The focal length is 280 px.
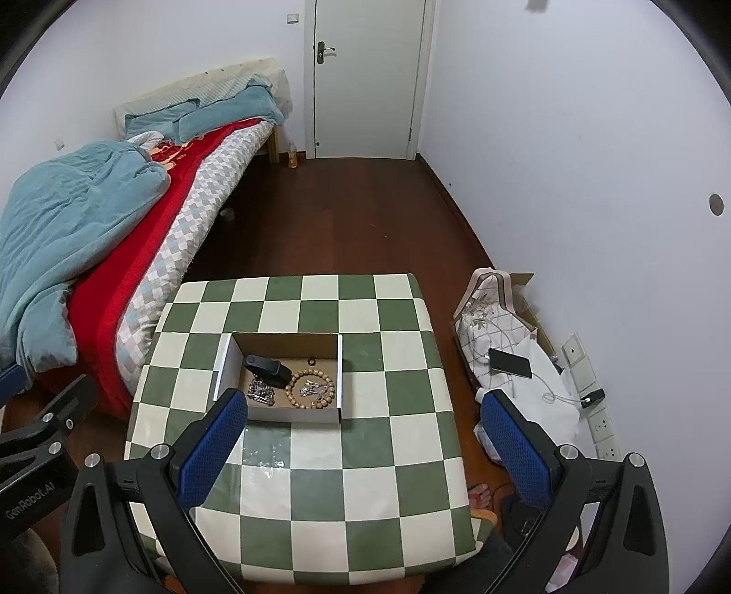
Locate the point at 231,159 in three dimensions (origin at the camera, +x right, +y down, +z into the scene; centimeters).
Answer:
(-59.1, -67.6, 102.7)

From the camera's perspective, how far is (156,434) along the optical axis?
1.126 ft

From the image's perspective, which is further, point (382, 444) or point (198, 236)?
point (198, 236)

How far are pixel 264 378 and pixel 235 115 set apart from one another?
5.869 ft

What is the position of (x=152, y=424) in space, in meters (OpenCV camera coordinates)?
(-0.362, 0.195, 0.352)

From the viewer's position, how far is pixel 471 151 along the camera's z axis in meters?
1.264

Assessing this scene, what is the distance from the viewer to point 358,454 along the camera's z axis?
0.369 meters

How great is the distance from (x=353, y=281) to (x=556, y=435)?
0.642 meters

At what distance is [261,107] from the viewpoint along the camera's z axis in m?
1.410

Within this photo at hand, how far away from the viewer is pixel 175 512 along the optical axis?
0.042 meters

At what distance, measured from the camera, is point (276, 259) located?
1.267m

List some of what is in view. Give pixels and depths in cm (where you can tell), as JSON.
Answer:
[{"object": "shallow white cardboard box", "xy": [293, 415], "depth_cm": 36.2}, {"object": "phone", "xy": [509, 362], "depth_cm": 74.6}, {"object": "silver chain", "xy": [261, 392]}, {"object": "small dark ring", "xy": [312, 360]}, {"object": "black band", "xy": [267, 366]}, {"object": "green-and-white checked table", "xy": [375, 457], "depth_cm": 36.7}]

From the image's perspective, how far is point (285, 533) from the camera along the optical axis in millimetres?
284

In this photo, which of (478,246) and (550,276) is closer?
(550,276)

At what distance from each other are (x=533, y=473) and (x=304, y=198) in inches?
70.88

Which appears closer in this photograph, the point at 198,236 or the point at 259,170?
the point at 198,236

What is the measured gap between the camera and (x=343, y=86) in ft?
5.290

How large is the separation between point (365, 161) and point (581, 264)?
1931 mm
